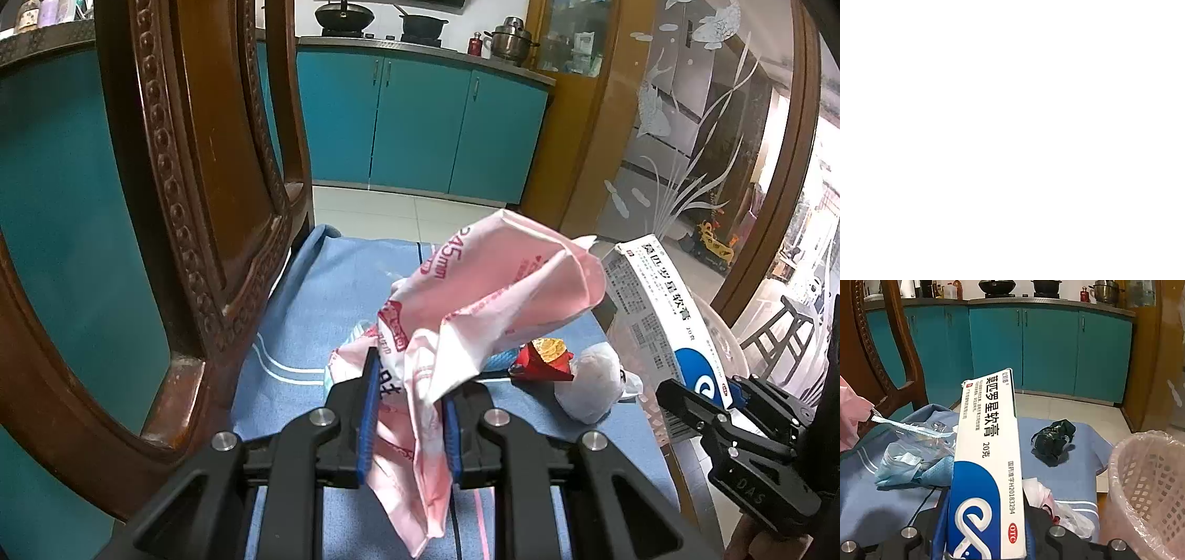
[request] Which sits further from the lens, the blue-and-white ointment box at [987, 465] or the spot at [962, 309]?
[reply] spot at [962, 309]
[request] Range to the spot at [958, 468], in m? Number only.
[reply] 0.109
[request] From the camera's point of view, is the spot at [940, 528] or the spot at [1114, 388] farther away?
[reply] spot at [1114, 388]
[request] What is the distance between the camera and the spot at [1120, 487], in m? Number only.
[reply] 0.218
